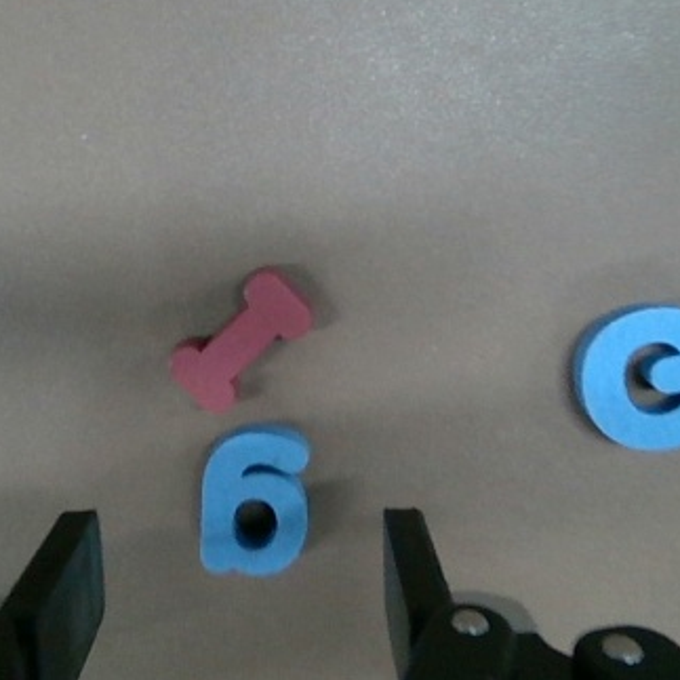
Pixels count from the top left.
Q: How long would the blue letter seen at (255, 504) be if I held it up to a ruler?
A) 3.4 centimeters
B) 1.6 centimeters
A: A
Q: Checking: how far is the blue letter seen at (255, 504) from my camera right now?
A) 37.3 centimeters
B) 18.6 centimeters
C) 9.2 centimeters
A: B
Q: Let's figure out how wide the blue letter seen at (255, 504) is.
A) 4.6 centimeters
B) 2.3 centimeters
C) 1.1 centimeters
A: B
